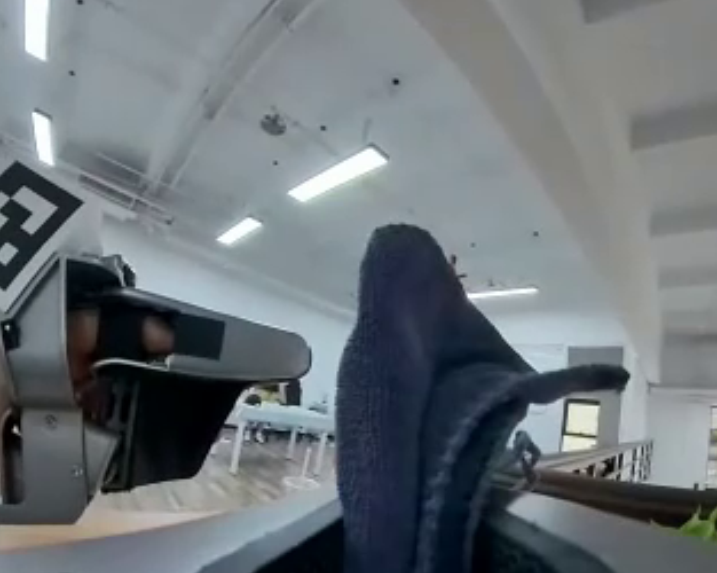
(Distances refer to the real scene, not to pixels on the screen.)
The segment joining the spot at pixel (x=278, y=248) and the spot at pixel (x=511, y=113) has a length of 5.28 m.
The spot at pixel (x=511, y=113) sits 1.10 m from the camera.
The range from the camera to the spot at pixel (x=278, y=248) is 6.02 m.
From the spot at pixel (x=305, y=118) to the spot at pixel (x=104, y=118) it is 2.39 m.
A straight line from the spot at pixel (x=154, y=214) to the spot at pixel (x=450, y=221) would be 4.29 m long.
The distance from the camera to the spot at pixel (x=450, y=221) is 4.45 m.
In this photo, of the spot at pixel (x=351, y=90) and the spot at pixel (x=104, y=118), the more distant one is the spot at pixel (x=104, y=118).
